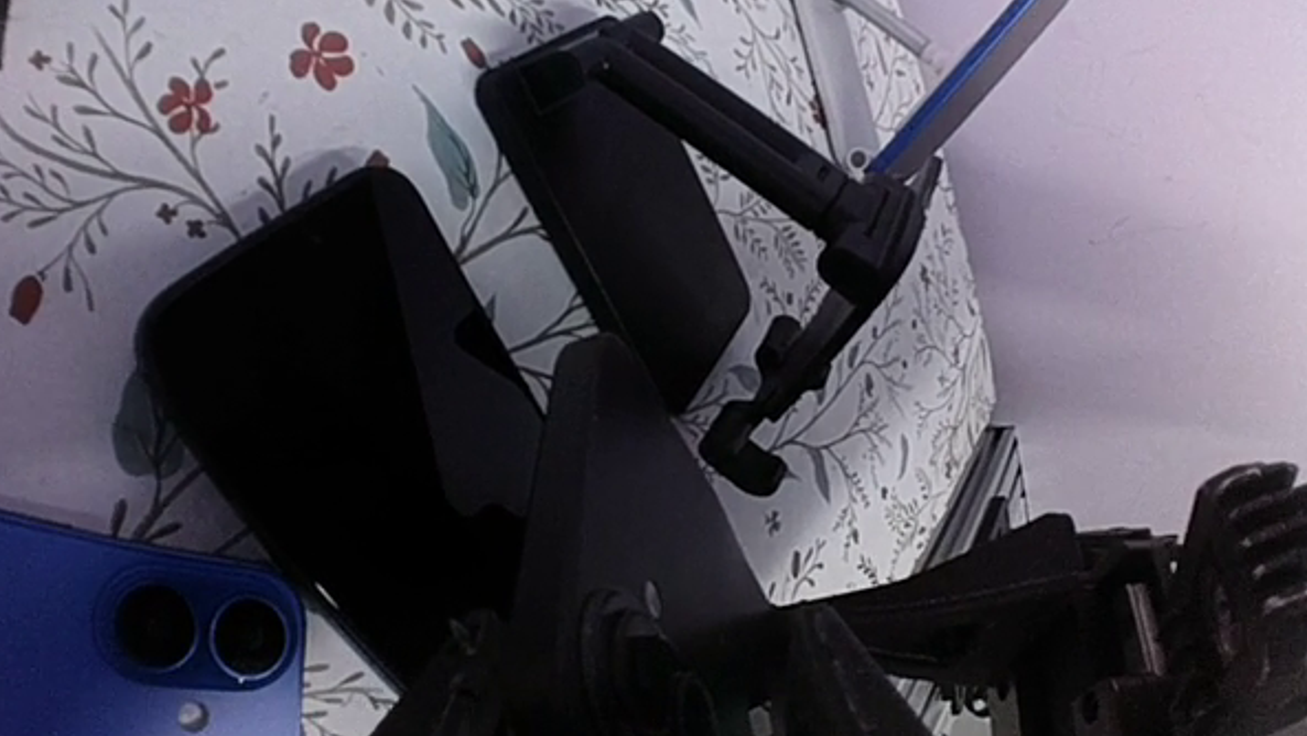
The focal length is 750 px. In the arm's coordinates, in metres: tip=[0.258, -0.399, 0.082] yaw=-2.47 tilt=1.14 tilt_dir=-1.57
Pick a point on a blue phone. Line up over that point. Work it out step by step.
Blue phone: at (124, 670)
Where the gripper would land: (652, 643)
Offset right in the picture ~ -0.051 m
Offset up in the picture ~ -0.014 m
Picture right, in the arm's axes = (cos(yaw), sin(yaw)) = (cos(-2.47), sin(-2.47)) = (-0.783, -0.622)
Picture up, in the arm's axes = (-sin(yaw), cos(yaw)) = (0.622, -0.783)
Move = offset right * picture right + offset up * picture up = -0.051 * (-0.783, -0.622) + (-0.014) * (0.622, -0.783) = (0.031, 0.043) m
New position = tip + move = (0.258, -0.399) + (0.031, 0.043) = (0.289, -0.356) m
Distance to move = sqrt(0.031**2 + 0.043**2) = 0.053 m
Already lined up (within 0.02 m)? 0.053 >= 0.02, so no
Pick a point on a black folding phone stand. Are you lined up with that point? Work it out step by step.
Black folding phone stand: at (591, 117)
Where the gripper would land: (652, 643)
Offset right in the picture ~ 0.056 m (measured parallel to the ground, though from here the point appears left of the landing spot)
Offset up in the picture ~ 0.130 m
Picture right, in the arm's axes = (cos(yaw), sin(yaw)) = (cos(-2.47), sin(-2.47)) = (-0.783, -0.622)
Picture up, in the arm's axes = (-sin(yaw), cos(yaw)) = (0.622, -0.783)
Move = offset right * picture right + offset up * picture up = 0.056 * (-0.783, -0.622) + 0.130 * (0.622, -0.783) = (0.037, -0.137) m
New position = tip + move = (0.258, -0.399) + (0.037, -0.137) = (0.295, -0.536) m
Distance to move = sqrt(0.037**2 + (-0.137)**2) = 0.142 m
Lined up (within 0.02 m)? 0.142 >= 0.02, so no
